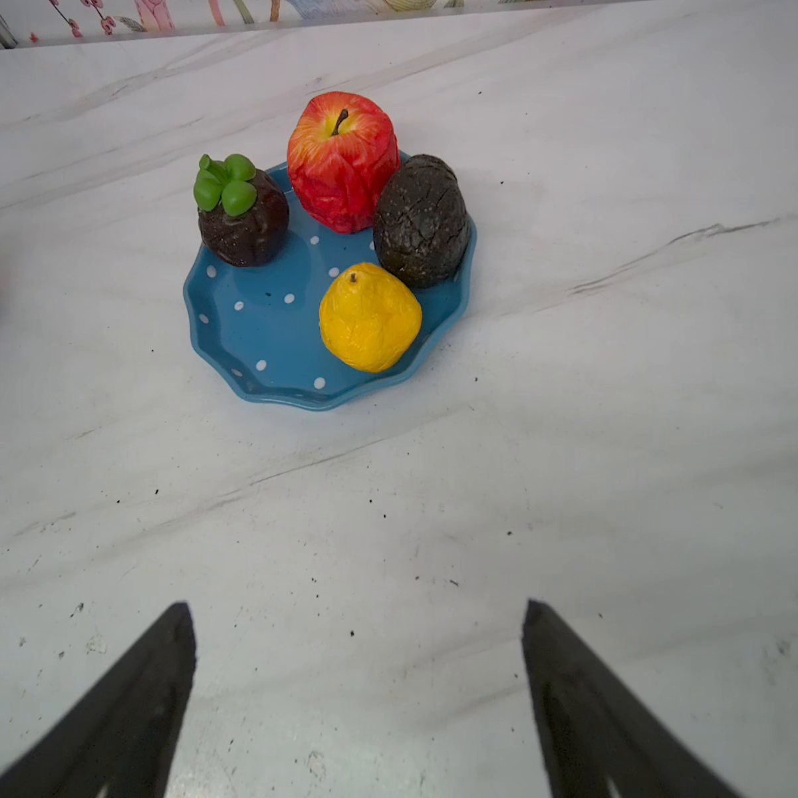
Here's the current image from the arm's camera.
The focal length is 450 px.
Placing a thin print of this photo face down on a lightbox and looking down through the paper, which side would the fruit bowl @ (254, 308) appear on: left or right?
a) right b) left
a) right
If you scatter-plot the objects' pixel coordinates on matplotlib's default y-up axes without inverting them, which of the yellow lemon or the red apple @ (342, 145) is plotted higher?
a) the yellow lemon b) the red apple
a) the yellow lemon
